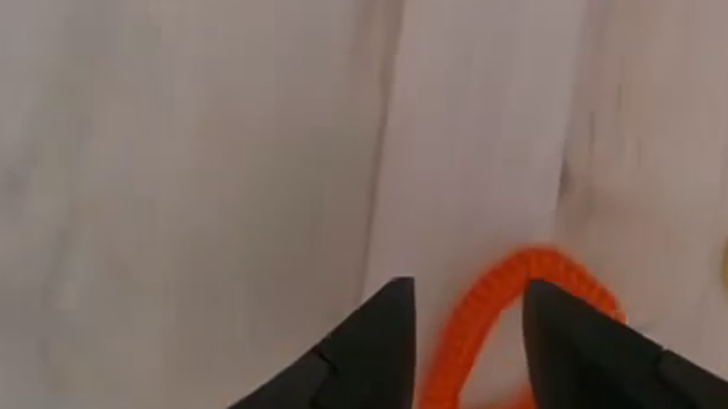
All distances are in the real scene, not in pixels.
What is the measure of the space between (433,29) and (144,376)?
4.12 inches

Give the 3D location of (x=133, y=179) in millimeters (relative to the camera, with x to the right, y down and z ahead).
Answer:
(-51, -5, 133)

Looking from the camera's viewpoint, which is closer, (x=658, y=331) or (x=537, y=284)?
(x=537, y=284)

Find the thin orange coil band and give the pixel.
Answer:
(509,349)

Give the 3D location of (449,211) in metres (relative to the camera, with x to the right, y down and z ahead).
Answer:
(0.021, 0.002, 0.139)

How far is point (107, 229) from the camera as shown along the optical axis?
0.133 metres

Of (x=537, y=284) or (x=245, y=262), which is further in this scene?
(x=245, y=262)

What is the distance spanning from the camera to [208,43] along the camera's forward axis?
13.2 centimetres

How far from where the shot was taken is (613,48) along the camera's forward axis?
14.0 centimetres

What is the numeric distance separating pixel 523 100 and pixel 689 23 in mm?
50

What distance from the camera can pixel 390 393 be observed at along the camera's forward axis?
7.6 cm

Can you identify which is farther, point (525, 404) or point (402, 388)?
point (525, 404)

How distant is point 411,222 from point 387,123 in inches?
0.96

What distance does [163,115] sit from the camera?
0.132 m

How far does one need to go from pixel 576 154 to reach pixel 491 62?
0.032 metres

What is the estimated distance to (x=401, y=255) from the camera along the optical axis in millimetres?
139

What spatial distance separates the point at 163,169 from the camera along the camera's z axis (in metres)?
0.133

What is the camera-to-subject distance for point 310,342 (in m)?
0.138
